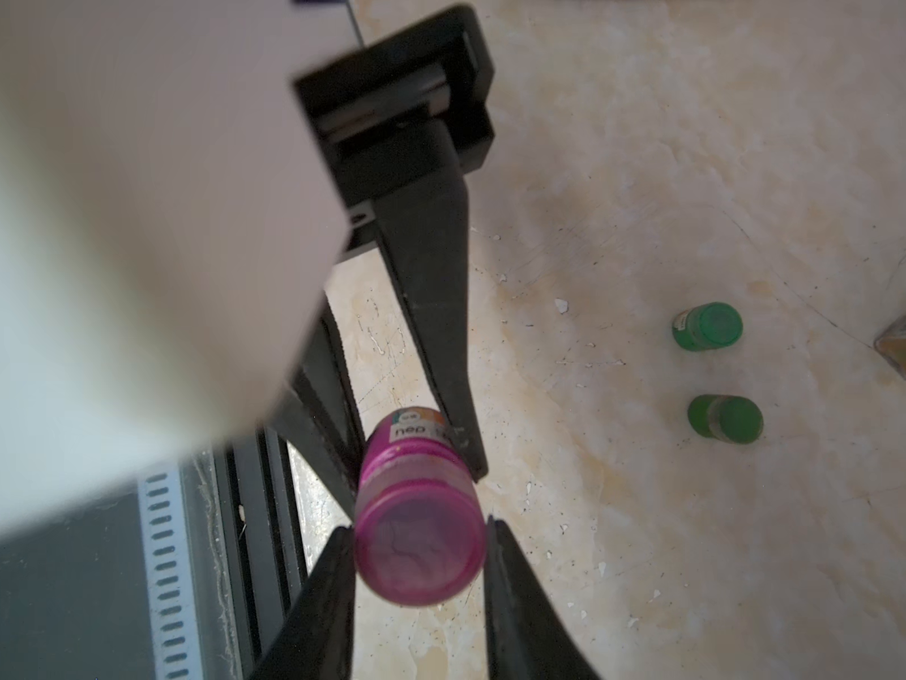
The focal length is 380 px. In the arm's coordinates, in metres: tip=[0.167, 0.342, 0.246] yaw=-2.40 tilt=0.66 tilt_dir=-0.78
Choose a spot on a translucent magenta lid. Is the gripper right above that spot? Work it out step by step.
Translucent magenta lid: pixel (419, 547)
Where the gripper would land: (415, 545)
Gap right in the picture ~ 0.001 m
Gap up in the picture ~ 0.001 m
Picture right, in the arm's axes = (cos(yaw), sin(yaw)) = (cos(-2.40), sin(-2.40)) = (-0.737, -0.675)
Picture up, in the arm's axes = (-sin(yaw), cos(yaw)) = (0.675, -0.737)
Move = gap right * picture right + gap up * picture up = 0.001 * (-0.737, -0.675) + 0.001 * (0.675, -0.737) = (0.000, -0.001) m
New position = tip + move = (0.167, 0.342) + (0.000, -0.001) = (0.167, 0.341) m
Distance to move = sqrt(0.000**2 + (-0.001)**2) = 0.001 m
Lined up (within 0.02 m)? 0.001 < 0.02, so yes
